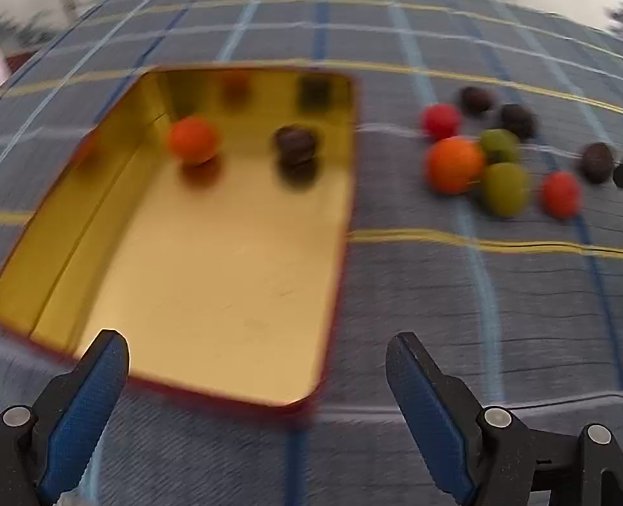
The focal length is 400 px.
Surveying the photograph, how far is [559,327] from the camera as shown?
20.8cm

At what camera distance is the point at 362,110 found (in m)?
0.325

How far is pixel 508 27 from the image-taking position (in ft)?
1.563

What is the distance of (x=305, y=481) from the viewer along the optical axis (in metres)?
0.165

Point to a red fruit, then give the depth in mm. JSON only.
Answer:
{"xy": [561, 194], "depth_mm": 242}

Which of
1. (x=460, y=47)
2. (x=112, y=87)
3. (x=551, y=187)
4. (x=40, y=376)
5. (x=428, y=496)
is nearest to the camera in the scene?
(x=428, y=496)

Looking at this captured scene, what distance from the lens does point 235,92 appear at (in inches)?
11.62

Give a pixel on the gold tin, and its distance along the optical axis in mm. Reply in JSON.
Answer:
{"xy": [228, 372], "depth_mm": 196}

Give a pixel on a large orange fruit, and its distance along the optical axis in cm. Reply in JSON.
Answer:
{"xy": [455, 165], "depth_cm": 24.3}

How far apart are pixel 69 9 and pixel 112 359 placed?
1.579m

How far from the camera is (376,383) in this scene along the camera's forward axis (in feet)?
0.635

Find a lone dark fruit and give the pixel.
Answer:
(598,164)

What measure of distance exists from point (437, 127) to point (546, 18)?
20.94 inches

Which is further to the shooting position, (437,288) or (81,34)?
(81,34)

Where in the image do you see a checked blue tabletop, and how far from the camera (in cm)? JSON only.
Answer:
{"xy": [543, 308], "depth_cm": 21.5}

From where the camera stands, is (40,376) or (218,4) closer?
(40,376)

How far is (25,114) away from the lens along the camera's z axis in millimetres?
343

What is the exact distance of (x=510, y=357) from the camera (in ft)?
0.651

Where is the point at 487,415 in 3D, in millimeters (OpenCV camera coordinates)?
(40, 36, 77)

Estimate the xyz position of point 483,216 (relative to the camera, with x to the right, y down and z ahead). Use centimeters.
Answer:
(12.1, -2.4, 25.8)

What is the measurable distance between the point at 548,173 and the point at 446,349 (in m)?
0.191

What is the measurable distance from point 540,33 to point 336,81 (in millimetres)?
464
